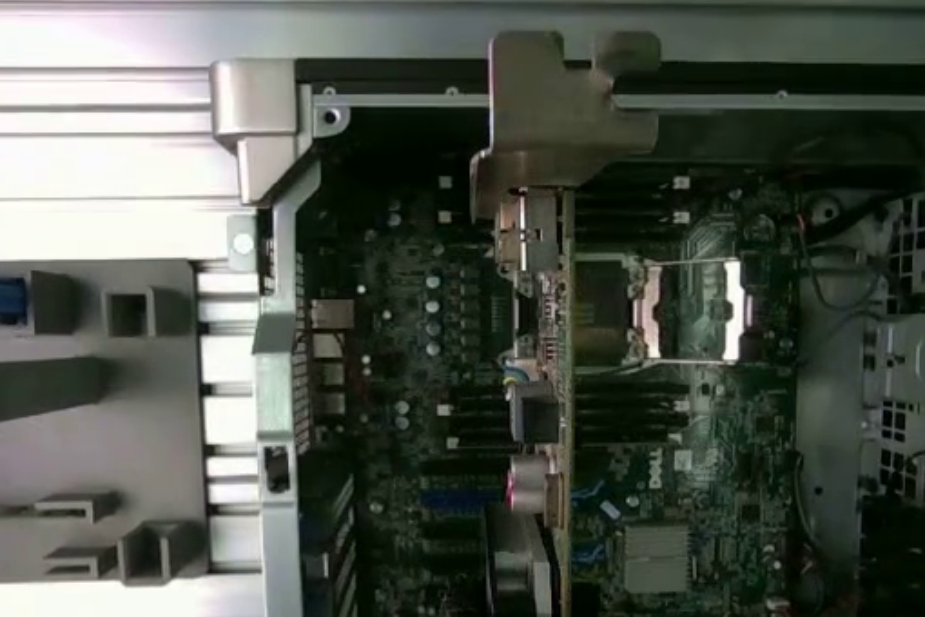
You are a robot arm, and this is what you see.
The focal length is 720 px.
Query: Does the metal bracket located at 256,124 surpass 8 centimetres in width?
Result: No
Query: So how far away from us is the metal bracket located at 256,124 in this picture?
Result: 28.8 centimetres
